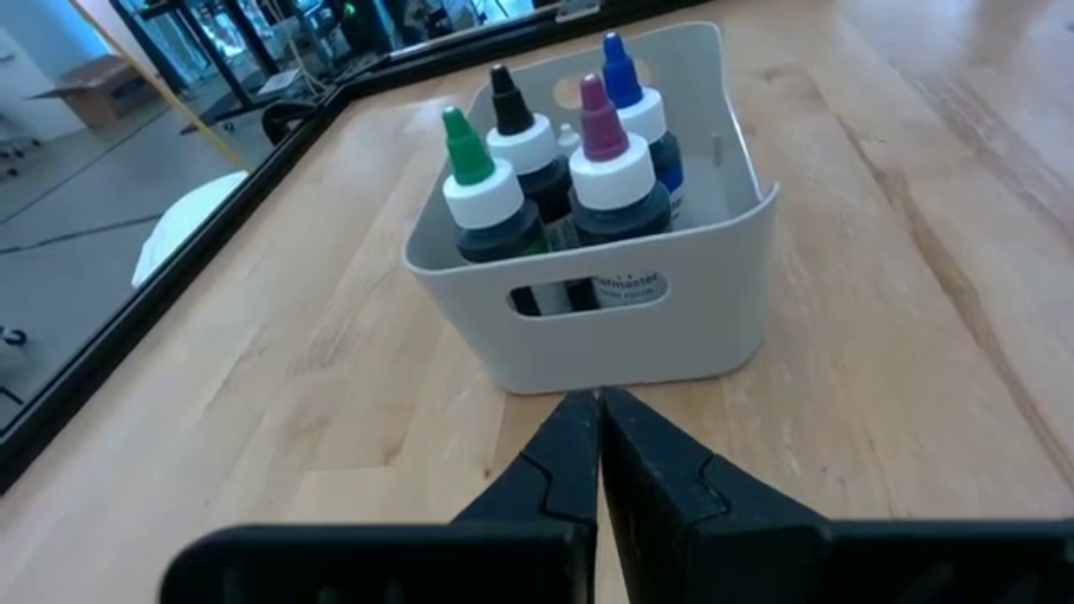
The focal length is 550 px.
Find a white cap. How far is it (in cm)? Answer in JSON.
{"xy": [487, 202], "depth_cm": 19.4}
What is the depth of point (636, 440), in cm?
8.1
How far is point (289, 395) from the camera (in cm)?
30.2
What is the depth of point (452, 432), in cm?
24.7
